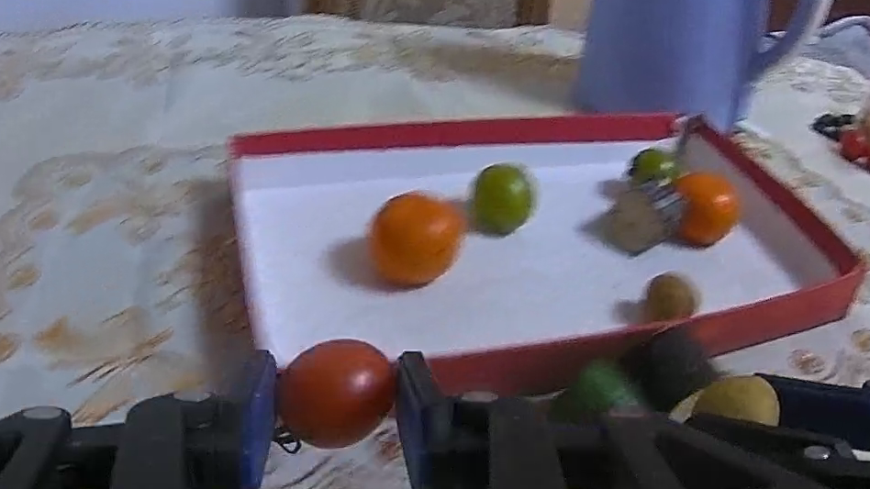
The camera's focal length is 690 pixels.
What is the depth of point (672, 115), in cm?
43.5
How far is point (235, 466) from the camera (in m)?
0.09
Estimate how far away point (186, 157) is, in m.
0.43
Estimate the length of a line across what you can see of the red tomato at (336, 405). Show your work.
Physical span ≈ 2.3 cm
Edge pixels: (336, 340), (336, 448)
Span in pixels = 448 − 340 = 108 px
